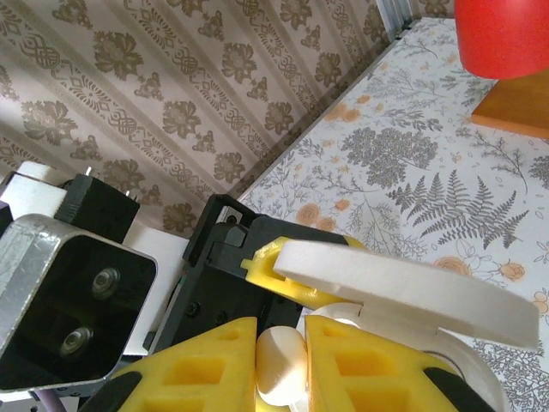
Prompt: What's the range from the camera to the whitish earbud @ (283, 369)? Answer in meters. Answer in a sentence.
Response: The whitish earbud @ (283, 369) lies at roughly 0.076 m from the camera.

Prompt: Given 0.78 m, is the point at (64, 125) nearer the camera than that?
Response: yep

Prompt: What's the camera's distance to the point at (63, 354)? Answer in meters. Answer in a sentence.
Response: The camera sees the point at (63, 354) at a depth of 0.085 m.

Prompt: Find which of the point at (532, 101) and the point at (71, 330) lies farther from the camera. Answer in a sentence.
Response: Comparing the point at (532, 101) with the point at (71, 330), the object at greater depth is the point at (532, 101).

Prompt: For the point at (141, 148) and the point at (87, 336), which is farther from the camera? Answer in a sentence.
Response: Comparing the point at (141, 148) with the point at (87, 336), the object at greater depth is the point at (141, 148).

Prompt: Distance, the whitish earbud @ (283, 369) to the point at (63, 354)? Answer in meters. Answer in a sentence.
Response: The actual distance between the whitish earbud @ (283, 369) and the point at (63, 354) is close to 0.057 m.

